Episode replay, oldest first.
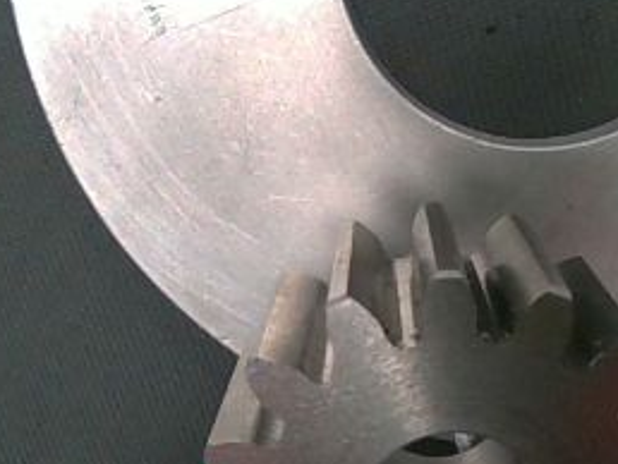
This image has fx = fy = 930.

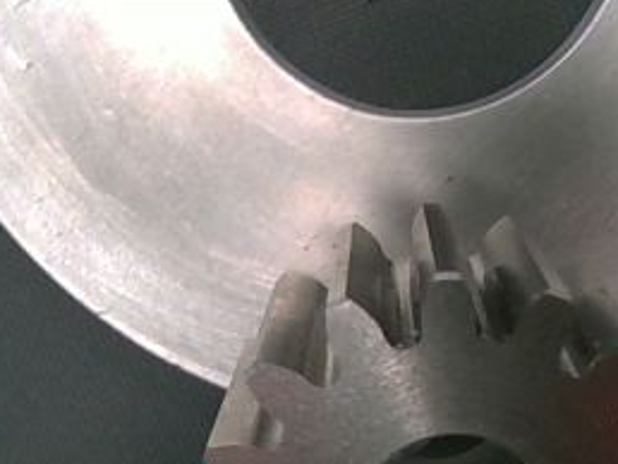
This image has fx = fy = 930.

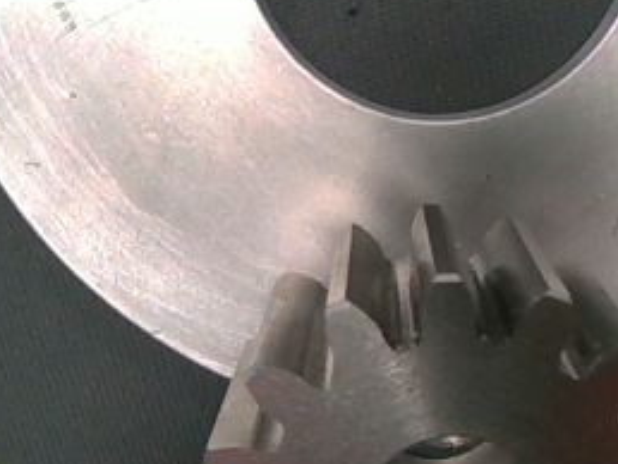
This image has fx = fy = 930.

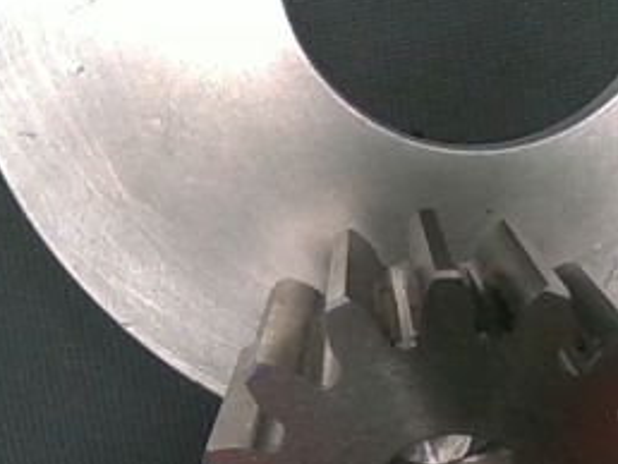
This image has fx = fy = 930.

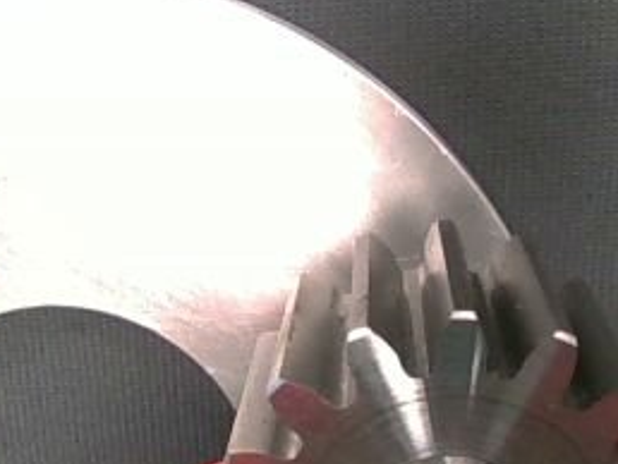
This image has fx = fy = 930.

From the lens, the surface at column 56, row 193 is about 11.9 centimeters away.
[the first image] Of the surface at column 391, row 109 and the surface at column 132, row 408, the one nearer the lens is the surface at column 391, row 109.
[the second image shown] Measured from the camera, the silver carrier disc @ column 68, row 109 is 12.7 centimeters away.
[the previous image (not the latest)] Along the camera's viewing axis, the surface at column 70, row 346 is 13.8 centimeters out.
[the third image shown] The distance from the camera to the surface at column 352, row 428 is 7.2 centimeters.
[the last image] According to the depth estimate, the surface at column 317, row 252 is 11.8 centimeters from the camera.
